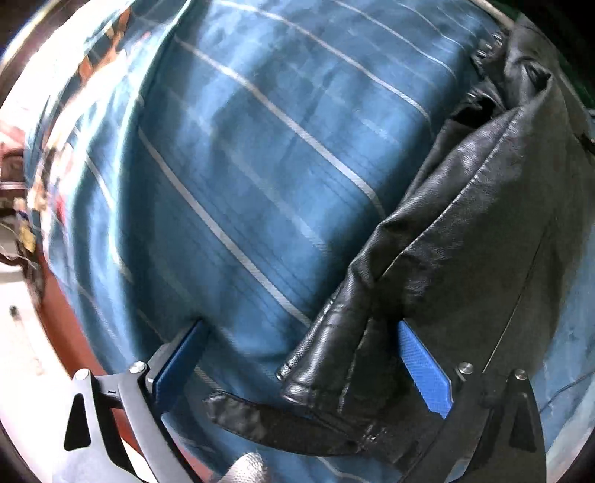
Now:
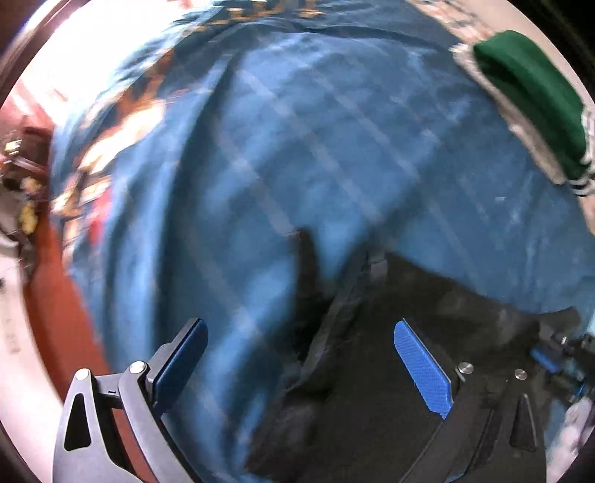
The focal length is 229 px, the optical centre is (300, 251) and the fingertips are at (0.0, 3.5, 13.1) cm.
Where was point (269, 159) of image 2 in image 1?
[261, 57]
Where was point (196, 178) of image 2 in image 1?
[167, 107]
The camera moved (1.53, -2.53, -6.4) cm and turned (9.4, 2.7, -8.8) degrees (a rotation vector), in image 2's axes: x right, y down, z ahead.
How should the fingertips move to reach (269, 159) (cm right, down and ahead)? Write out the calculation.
In image 1: (261, 57)
Lens distortion: too large to triangulate
Estimated depth: about 19.0 cm
Right of the camera: about -2.7 cm
Down from the camera: about -8.2 cm
Offset = (right, down, depth) - fingertips = (-2.7, -8.2, 19.0) - (0.0, 3.5, 13.1) = (-2.7, -11.7, 5.9) cm
Between the fingers? no
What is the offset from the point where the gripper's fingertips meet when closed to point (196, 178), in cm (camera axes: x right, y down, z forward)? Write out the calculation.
In image 1: (167, 107)
Lens distortion: too large to triangulate
Estimated depth: about 18.3 cm
Right of the camera: about -9.3 cm
Down from the camera: about -6.6 cm
Offset = (right, down, depth) - fingertips = (-9.3, -6.6, 18.3) - (0.0, 3.5, 13.1) = (-9.3, -10.1, 5.2) cm
Between the fingers? no
